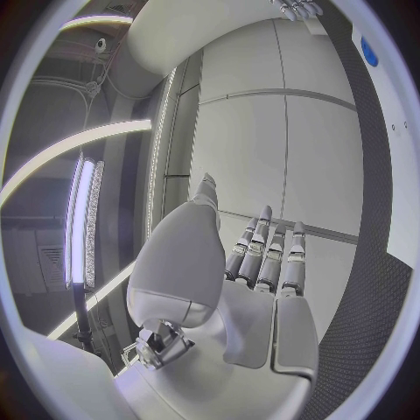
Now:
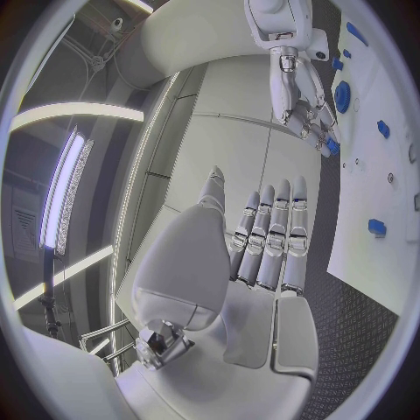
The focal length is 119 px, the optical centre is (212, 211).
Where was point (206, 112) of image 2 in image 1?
[212, 98]
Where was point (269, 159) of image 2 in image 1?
[291, 129]
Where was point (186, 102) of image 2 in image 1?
[191, 95]
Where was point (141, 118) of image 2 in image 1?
[148, 126]
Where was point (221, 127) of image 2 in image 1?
[233, 108]
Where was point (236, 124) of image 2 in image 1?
[248, 101]
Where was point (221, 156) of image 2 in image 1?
[239, 138]
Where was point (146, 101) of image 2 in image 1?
[150, 107]
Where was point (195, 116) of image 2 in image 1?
[202, 105]
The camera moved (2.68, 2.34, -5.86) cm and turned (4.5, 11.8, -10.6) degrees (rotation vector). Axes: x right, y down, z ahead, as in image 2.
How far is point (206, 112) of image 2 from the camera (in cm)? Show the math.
Match in image 1: (212, 98)
Lens distortion: too large to triangulate
Estimated depth ~ 115.4 cm
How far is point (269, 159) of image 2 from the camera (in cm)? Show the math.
Match in image 1: (291, 129)
Lens distortion: too large to triangulate
Estimated depth ~ 88.3 cm
